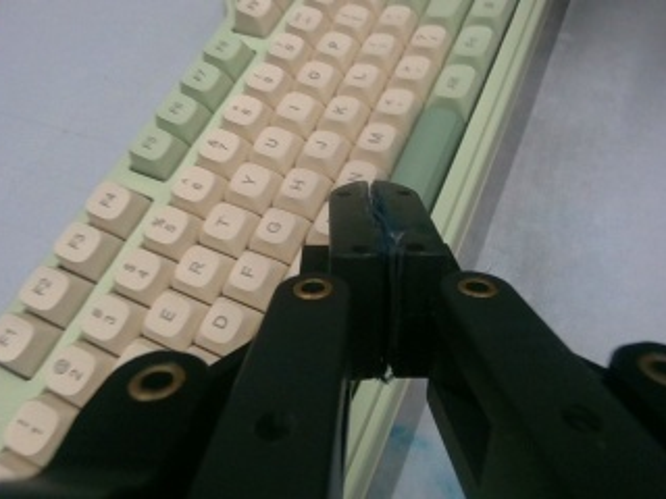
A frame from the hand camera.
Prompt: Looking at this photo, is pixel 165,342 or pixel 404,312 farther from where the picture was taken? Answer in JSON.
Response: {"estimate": "pixel 165,342"}

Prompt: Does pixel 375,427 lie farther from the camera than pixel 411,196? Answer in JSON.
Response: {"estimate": true}

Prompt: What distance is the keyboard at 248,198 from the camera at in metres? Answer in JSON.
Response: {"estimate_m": 0.17}

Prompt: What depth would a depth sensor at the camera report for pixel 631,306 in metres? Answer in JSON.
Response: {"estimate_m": 0.15}

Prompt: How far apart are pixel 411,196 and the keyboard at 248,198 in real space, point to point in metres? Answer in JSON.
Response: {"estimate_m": 0.08}

